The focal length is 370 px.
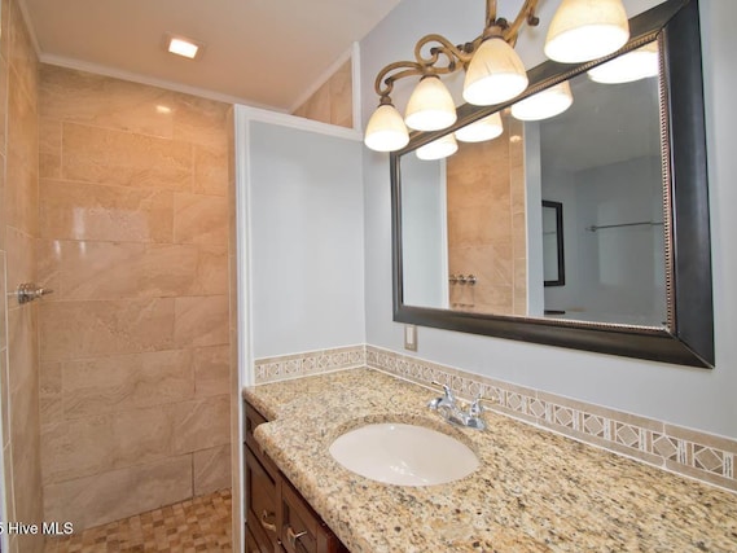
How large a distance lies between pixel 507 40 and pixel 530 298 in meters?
0.72

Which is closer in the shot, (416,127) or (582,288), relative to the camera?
(582,288)

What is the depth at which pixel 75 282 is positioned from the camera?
6.45 feet

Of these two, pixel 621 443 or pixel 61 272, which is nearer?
pixel 621 443

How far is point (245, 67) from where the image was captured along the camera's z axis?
79.6 inches

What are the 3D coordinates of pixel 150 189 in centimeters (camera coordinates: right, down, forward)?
(-124, -50, 214)

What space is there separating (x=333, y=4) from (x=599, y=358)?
64.5 inches

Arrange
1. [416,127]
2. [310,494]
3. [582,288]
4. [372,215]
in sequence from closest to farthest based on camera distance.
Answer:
1. [310,494]
2. [582,288]
3. [416,127]
4. [372,215]

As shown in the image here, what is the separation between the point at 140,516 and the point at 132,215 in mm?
1672

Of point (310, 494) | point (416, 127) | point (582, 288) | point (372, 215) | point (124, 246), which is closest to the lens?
point (310, 494)

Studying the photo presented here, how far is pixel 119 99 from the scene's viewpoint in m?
2.07

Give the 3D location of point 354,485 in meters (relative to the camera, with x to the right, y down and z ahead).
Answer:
(-0.03, 0.43, 0.77)

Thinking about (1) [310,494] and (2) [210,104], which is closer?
(1) [310,494]

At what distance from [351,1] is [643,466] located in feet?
6.02

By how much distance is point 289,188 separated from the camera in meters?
1.58

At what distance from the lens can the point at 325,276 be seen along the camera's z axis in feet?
5.52

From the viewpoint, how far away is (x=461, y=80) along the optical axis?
4.17 feet

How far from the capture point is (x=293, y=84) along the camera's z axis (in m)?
2.21

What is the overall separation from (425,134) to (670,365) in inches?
41.2

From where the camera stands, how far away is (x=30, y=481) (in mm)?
1566

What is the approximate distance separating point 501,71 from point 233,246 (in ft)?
3.69

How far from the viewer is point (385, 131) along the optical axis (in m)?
1.28

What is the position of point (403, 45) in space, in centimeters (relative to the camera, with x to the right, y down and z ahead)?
(14, -94, 152)
